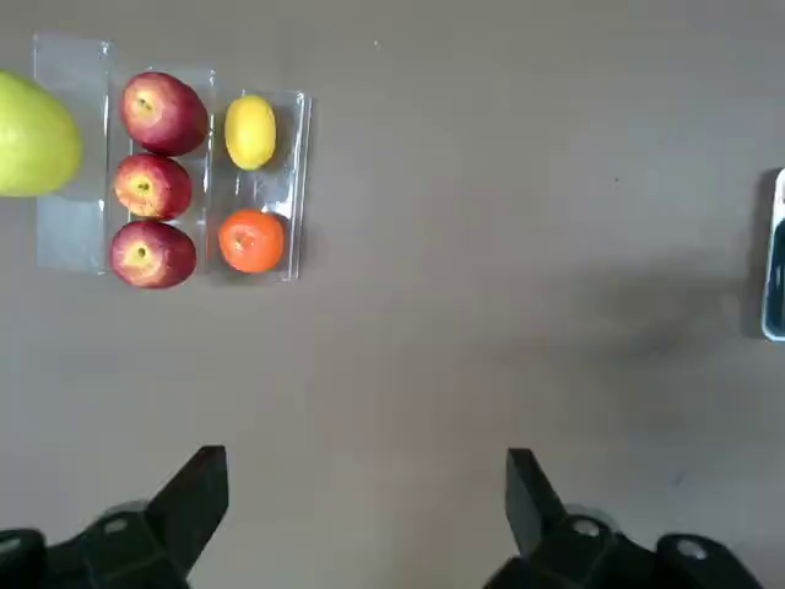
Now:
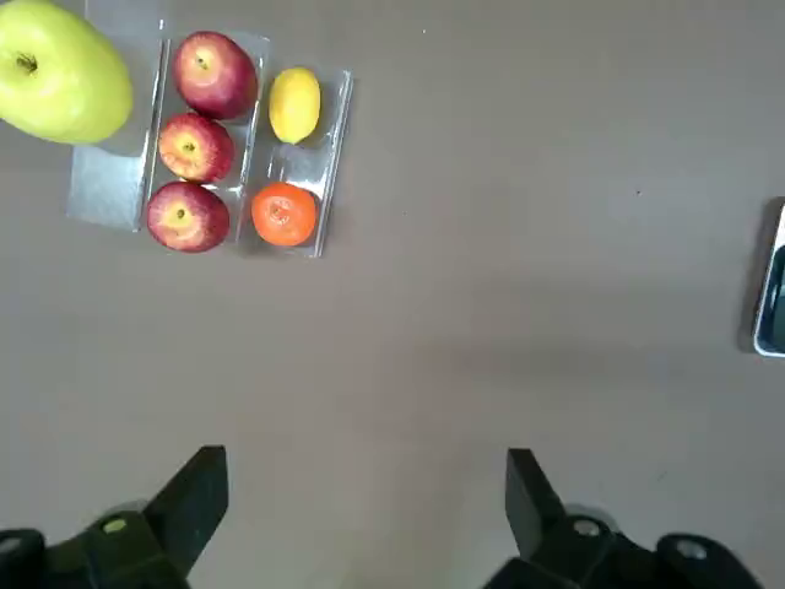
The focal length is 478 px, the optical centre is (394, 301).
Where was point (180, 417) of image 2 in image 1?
[178, 449]
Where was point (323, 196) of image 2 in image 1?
[291, 219]
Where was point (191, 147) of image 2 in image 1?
[146, 186]
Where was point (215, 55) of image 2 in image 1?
[156, 95]
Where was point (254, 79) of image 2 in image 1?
[203, 112]
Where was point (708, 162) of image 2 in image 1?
[689, 140]
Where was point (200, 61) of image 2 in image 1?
[143, 102]
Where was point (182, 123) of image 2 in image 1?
[133, 164]
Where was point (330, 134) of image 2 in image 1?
[291, 156]
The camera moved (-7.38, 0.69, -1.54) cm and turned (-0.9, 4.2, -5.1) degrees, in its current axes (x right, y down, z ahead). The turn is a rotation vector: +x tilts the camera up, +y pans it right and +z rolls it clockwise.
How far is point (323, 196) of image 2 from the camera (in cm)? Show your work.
Same point in image 1: (291, 219)
Lens distortion: small
Corrected for the turn = (291, 219) rotated by (0.9, -4.2, 5.1) degrees = (262, 199)
Shift in x = 262 - 323 = -61 px
Pixels from centre = 262 - 394 = -132 px
Depth = (focal length * move right - pixels from centre * move ahead) / shift = (478 * (-7.38) - (-132) * (-1.54)) / (-61) = (-3527.64 - 203.28) / (-61) = -3730.92 / (-61) = 61.2 cm
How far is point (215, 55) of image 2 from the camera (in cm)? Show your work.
Same point in image 1: (156, 95)
Lens distortion: small
Corrected for the turn = (156, 95) rotated by (0.9, -4.2, 5.1) degrees = (129, 55)
Shift in x = 129 - 215 = -86 px
Pixels from centre = 129 - 394 = -265 px
Depth = (focal length * move right - pixels from centre * move ahead) / shift = (478 * (-7.38) - (-265) * (-1.54)) / (-86) = (-3527.64 - 408.1) / (-86) = -3935.74 / (-86) = 45.8 cm
